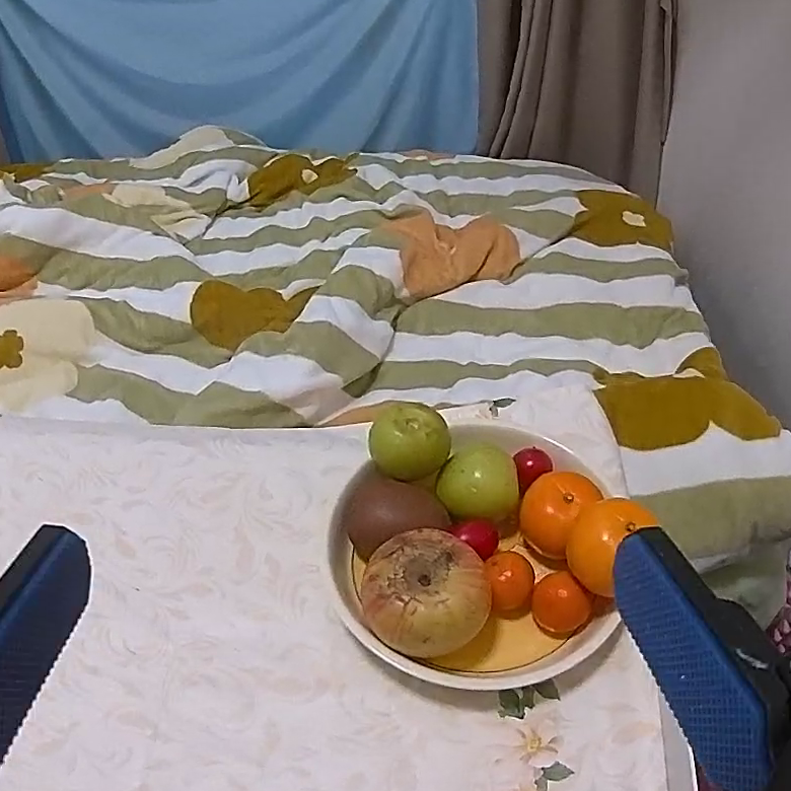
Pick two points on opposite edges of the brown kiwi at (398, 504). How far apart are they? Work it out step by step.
True size ~ 5.9 cm
Endpoints: (342, 526), (431, 492)
Apparent size = sqrt((431 - 342)**2 + (526 - 492)**2) = 95 px
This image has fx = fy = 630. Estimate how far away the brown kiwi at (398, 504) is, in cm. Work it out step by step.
Depth = focal length * true size / apparent size = 630 * 5.9 / 95 = 39.1 cm
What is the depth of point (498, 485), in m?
0.38
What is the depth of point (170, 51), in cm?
142.0
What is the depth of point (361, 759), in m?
0.29
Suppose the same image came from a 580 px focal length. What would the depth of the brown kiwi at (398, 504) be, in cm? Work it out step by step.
Depth = focal length * true size / apparent size = 580 * 5.9 / 95 = 36.0 cm
